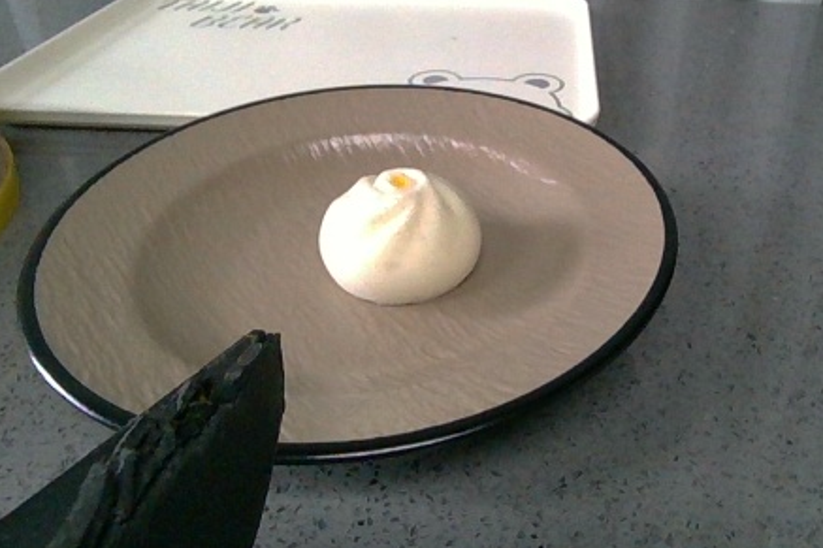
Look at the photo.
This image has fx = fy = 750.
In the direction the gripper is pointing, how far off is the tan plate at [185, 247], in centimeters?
Around 15.7 cm.
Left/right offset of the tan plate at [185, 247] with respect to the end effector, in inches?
5.2 in left.
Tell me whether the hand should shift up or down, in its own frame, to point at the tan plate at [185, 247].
Down.
